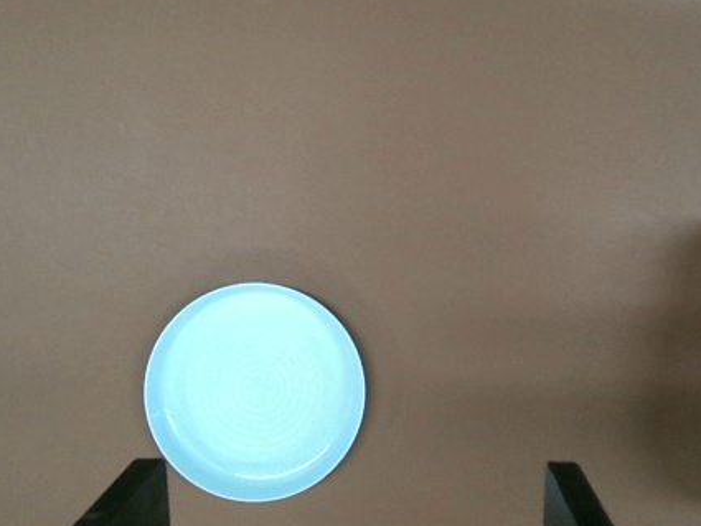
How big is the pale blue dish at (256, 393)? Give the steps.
Actual size ≈ 18.6 cm
Opposite edges: (176, 470), (332, 315)
Size in the image = √((332 - 176)² + (470 - 315)²) = 220 px
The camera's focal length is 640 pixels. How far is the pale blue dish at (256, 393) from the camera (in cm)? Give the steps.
Depth = focal length × actual size / size in the image = 640 × 18.6 / 220 = 54.1 cm
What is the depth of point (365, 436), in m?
0.560
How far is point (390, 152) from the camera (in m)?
0.562
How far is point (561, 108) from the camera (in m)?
0.566
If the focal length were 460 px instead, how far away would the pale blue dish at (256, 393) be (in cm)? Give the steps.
Depth = focal length × actual size / size in the image = 460 × 18.6 / 220 = 38.9 cm
